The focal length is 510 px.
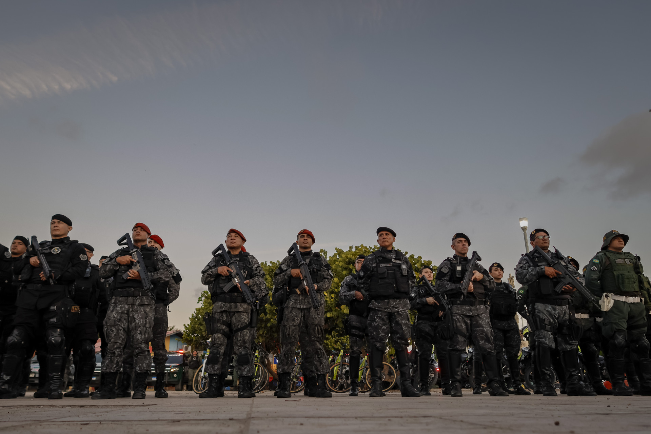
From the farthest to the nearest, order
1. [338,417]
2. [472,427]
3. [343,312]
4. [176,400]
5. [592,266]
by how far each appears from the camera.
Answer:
[343,312], [592,266], [176,400], [338,417], [472,427]

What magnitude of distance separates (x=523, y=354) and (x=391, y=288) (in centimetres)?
605

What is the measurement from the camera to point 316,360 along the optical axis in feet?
23.9

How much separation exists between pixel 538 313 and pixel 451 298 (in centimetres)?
121

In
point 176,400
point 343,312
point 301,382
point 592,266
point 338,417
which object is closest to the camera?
point 338,417

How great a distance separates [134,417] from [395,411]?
6.13ft

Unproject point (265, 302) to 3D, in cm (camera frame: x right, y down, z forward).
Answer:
(-89, 127, 761)

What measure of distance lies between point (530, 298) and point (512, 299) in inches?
75.3

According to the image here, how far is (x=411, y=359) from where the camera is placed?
11.1 metres

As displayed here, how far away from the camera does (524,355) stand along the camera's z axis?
11328 millimetres

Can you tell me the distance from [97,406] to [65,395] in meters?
2.62

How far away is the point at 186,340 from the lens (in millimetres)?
34531

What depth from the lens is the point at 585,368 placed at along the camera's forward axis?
28.3ft

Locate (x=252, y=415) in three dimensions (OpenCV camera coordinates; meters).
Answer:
(-0.50, 1.35, 3.50)

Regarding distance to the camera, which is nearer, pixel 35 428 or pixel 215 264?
pixel 35 428

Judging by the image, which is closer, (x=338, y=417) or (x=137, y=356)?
(x=338, y=417)

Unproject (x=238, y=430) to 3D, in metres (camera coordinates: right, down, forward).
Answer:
(-0.45, 1.11, 2.67)

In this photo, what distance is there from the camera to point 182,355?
1488 centimetres

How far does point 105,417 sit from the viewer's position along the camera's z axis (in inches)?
144

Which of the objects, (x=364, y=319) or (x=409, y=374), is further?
(x=364, y=319)

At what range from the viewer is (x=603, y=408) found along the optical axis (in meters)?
4.12

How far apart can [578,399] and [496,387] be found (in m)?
1.47

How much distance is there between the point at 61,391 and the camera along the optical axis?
22.1 ft
